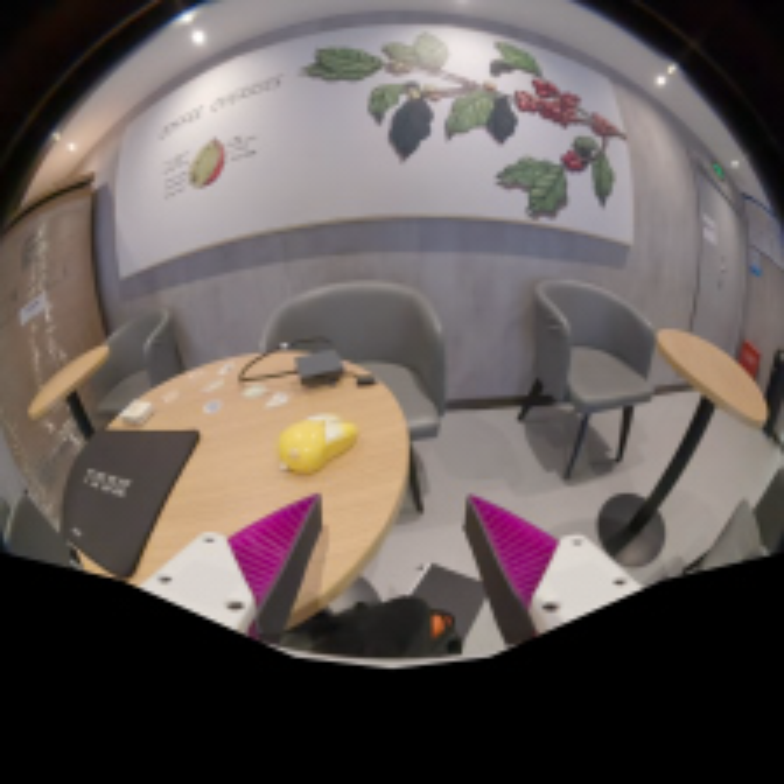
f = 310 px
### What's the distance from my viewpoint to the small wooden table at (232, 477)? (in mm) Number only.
307

